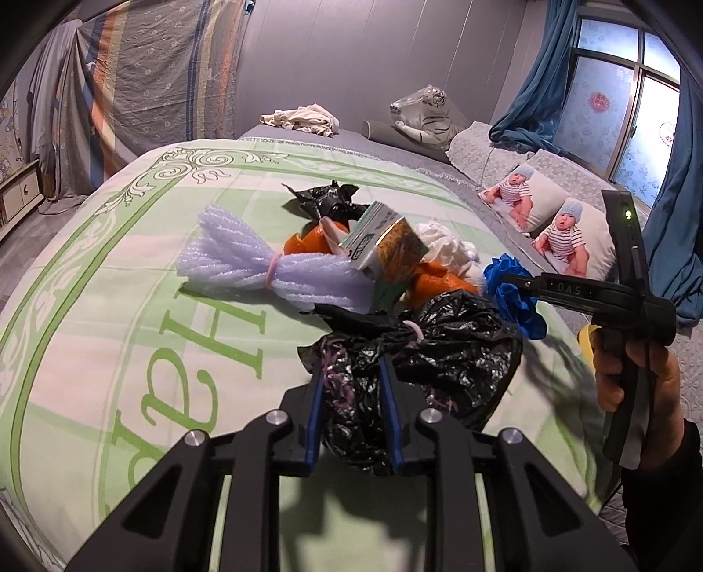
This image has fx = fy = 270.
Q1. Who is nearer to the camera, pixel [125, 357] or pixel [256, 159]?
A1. pixel [125, 357]

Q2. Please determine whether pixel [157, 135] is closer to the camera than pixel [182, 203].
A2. no

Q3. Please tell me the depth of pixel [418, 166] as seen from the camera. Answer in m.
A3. 1.437 m

